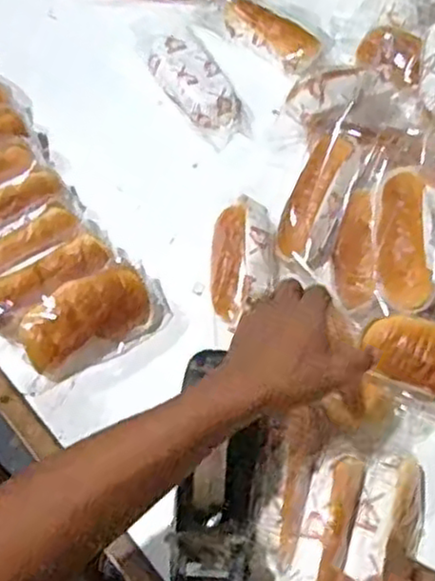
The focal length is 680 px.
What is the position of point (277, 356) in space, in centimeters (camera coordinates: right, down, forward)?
(4.2, 4.6, 47.4)

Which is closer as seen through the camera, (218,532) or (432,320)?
(218,532)

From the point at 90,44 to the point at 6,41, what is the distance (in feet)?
0.37

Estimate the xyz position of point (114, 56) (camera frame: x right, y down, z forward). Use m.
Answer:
(-0.137, -0.314, 0.938)

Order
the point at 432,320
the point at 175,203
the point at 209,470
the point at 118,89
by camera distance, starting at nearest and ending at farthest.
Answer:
the point at 209,470
the point at 432,320
the point at 175,203
the point at 118,89

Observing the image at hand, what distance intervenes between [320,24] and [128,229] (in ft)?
1.30

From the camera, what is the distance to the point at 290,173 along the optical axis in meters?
0.81

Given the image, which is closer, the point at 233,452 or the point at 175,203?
the point at 233,452

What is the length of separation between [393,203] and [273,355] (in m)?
0.28

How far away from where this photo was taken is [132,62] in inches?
36.73

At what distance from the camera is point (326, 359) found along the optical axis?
48.9cm

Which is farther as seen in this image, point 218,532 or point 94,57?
point 94,57

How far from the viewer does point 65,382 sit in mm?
709

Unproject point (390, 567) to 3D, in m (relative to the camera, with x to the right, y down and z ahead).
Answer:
(0.135, 0.215, 0.521)

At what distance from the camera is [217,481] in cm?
56.3

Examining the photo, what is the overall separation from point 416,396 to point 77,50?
0.64 metres

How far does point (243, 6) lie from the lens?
0.92 m

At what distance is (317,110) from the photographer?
30.15 inches

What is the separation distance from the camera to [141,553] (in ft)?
2.04

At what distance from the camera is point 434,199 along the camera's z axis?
67.7 centimetres

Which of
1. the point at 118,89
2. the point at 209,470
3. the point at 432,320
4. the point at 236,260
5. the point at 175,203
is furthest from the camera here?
the point at 118,89

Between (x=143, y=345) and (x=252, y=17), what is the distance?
0.48 m

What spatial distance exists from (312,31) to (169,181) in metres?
0.28
